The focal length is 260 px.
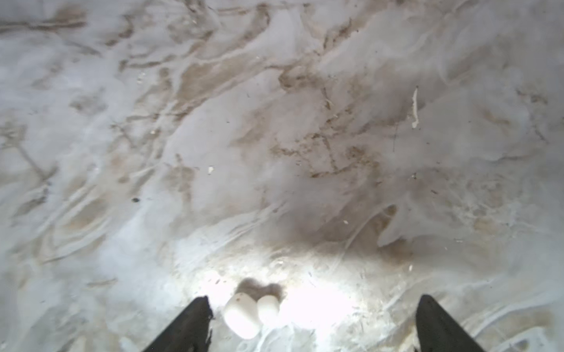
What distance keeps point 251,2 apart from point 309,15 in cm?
3.1

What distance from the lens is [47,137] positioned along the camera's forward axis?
6.35 inches

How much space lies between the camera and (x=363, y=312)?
0.457ft

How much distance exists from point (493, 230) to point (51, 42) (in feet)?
0.83

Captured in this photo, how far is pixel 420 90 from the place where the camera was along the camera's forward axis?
0.12m

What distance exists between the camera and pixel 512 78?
0.12 m

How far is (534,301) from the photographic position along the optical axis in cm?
12.3

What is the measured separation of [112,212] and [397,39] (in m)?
0.17

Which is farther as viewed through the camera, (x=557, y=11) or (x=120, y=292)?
(x=120, y=292)

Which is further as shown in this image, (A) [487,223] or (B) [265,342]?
(B) [265,342]

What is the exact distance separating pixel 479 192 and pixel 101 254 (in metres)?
0.20

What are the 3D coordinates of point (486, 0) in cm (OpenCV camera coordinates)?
(10.2, -8.2, 11.4)

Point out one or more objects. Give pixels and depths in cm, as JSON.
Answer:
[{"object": "loose earbud", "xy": [244, 316], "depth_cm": 14.7}]

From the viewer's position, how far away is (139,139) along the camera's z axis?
0.499ft

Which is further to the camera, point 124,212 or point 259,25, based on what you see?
point 124,212

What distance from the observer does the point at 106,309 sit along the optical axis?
0.16m

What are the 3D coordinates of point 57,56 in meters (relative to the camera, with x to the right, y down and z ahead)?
(-0.120, -0.061, 0.156)

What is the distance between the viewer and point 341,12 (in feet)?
0.42
